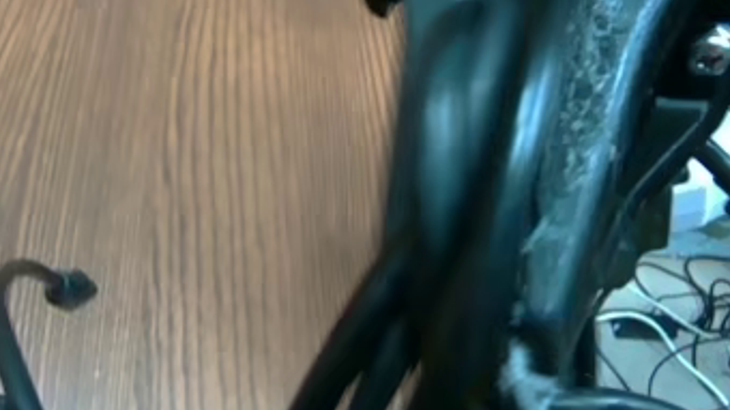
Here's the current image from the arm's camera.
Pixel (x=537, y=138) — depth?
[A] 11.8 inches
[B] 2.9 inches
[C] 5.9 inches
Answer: B
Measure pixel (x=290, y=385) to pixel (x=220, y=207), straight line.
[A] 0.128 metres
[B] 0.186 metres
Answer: A
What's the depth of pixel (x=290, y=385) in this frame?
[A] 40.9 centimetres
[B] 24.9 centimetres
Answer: A
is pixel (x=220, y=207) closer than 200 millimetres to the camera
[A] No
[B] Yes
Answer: A
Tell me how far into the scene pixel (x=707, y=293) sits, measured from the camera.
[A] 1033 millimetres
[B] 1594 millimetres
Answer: B
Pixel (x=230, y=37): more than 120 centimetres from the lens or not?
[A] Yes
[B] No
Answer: B
